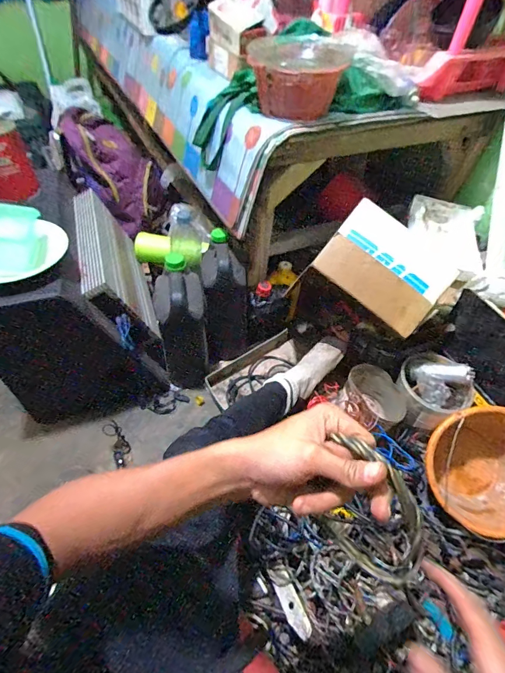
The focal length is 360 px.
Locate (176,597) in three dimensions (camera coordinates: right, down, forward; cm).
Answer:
(-9.6, 33.0, 45.3)

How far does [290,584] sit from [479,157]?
1.184m

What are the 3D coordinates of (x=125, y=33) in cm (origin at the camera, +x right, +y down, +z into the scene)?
(-43.7, -104.0, 122.8)

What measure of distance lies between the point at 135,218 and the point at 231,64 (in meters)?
0.520

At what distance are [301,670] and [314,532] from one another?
0.701 feet

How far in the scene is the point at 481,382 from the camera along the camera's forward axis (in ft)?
2.779

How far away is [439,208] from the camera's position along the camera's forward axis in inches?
41.70

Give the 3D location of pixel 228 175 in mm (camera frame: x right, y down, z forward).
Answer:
(-56, -374, 833)

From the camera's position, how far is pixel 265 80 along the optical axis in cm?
70.2

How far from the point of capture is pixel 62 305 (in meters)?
0.729

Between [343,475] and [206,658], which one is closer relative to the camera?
[343,475]

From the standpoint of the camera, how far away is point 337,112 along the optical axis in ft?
2.478

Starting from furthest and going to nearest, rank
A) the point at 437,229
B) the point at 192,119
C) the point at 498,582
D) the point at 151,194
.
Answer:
the point at 151,194
the point at 437,229
the point at 192,119
the point at 498,582

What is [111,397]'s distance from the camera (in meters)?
0.930

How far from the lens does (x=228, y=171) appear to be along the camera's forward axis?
83.0 cm

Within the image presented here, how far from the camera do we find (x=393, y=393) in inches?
36.11

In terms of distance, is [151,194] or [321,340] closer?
[321,340]

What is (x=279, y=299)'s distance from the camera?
1000 mm

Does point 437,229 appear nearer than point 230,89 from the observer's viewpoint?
No

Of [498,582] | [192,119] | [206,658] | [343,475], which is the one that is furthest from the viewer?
[192,119]

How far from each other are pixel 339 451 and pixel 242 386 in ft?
2.400

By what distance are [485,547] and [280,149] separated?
925mm

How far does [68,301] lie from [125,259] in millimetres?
261
